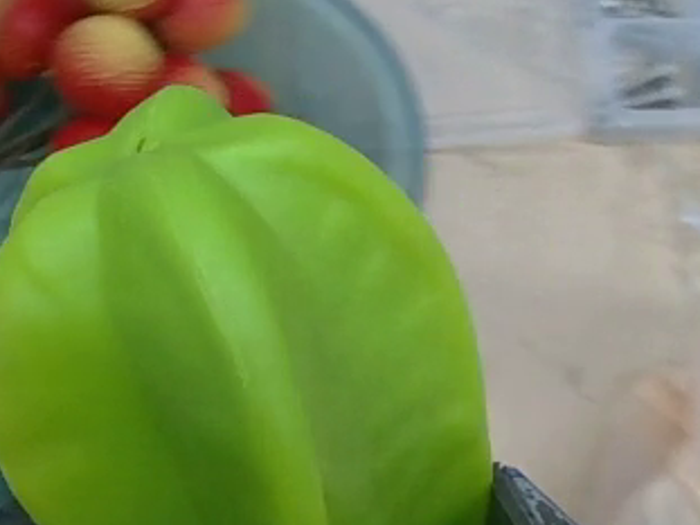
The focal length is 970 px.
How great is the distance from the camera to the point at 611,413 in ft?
1.50

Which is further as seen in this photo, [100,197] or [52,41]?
[52,41]

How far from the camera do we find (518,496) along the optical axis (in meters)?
0.12

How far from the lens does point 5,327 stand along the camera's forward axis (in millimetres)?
97

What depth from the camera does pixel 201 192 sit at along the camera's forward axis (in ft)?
0.30

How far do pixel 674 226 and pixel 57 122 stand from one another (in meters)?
0.30

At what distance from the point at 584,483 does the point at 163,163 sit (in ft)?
1.28

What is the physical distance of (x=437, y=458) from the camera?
0.373ft

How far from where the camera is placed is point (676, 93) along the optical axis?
0.50 meters

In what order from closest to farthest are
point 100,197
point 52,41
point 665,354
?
point 100,197 → point 52,41 → point 665,354

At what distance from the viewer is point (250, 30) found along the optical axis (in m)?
0.42

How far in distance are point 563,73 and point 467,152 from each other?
69mm

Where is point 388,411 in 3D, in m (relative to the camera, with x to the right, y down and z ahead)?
(0.004, 0.016, 0.106)

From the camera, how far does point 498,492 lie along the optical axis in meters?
0.13

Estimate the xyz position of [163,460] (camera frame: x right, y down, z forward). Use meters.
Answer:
(-0.019, 0.021, 0.099)

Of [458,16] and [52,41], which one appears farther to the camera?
[458,16]

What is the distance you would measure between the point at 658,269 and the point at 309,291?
415 mm

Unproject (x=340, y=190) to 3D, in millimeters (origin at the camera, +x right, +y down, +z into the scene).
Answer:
(-1, -7, 102)

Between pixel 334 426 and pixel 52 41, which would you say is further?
pixel 52 41

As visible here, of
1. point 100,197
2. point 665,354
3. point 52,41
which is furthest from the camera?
point 665,354

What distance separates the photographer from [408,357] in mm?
107

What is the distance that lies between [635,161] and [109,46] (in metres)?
0.27

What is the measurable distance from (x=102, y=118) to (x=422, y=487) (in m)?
0.29
